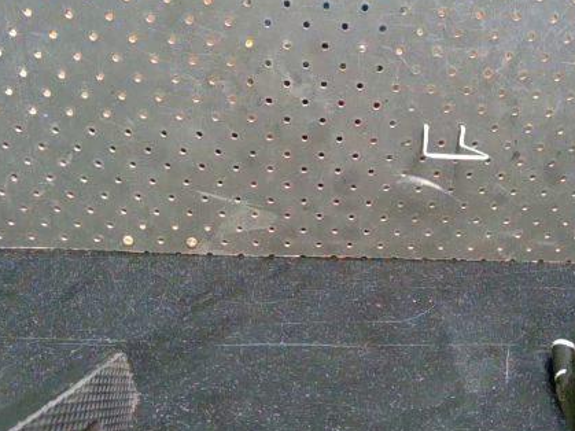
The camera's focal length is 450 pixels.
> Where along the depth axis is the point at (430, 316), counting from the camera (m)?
0.315
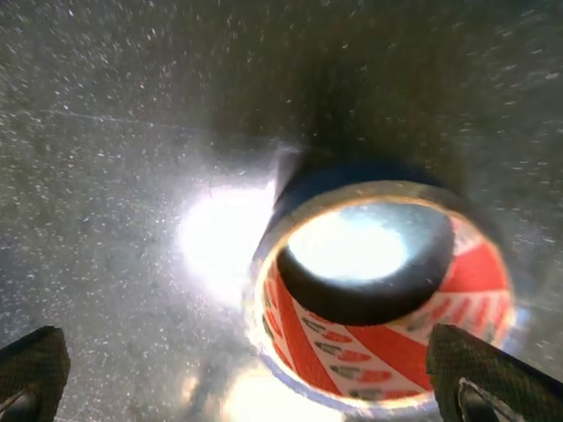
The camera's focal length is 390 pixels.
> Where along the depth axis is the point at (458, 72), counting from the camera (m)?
0.150
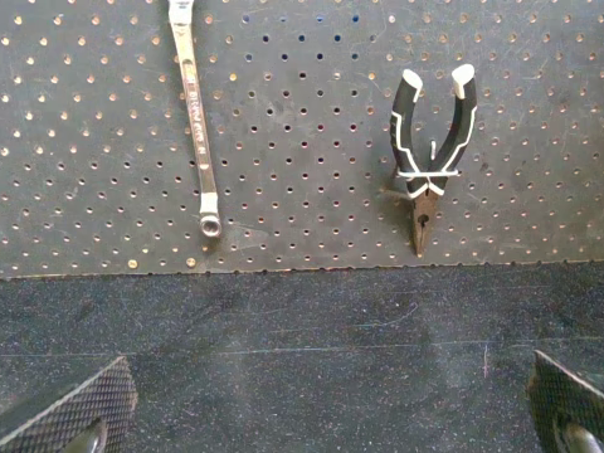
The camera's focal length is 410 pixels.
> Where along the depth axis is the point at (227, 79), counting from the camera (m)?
0.305
